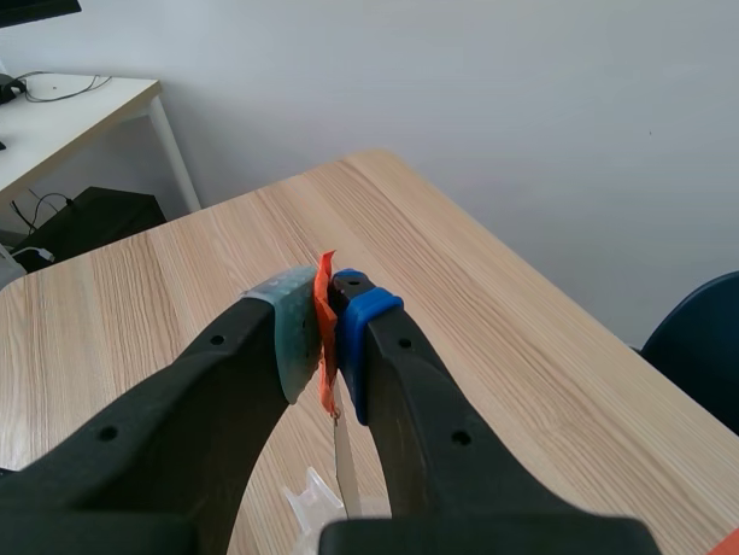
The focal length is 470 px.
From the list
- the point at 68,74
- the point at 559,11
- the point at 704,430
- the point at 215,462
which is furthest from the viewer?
the point at 68,74

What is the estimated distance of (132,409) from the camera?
69 mm

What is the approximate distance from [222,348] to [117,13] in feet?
4.245

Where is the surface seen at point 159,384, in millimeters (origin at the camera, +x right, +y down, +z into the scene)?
(-33, 17, 75)

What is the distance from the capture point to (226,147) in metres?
1.275

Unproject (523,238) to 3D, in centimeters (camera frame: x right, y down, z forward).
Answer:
(36.0, -9.1, 109.9)

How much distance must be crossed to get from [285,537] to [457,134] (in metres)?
0.833

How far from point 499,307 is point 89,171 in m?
1.390

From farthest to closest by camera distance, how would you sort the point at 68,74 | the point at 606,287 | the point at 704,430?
the point at 68,74
the point at 606,287
the point at 704,430

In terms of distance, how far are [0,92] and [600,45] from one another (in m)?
1.317

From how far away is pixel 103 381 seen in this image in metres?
0.509

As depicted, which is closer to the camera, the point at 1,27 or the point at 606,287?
the point at 1,27

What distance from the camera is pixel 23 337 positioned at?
564 millimetres

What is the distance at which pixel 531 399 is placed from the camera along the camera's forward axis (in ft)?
1.490

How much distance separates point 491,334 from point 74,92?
1197 millimetres

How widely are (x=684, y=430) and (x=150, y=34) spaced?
4.116ft

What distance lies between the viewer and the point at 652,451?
409mm

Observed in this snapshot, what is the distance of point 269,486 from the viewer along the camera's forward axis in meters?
0.417

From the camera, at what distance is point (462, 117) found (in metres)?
0.960

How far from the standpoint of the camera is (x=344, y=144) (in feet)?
3.680

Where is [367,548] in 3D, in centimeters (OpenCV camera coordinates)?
(0.0, 2.5, 4.3)

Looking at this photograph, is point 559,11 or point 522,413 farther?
point 559,11

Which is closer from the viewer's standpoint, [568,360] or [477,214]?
[568,360]
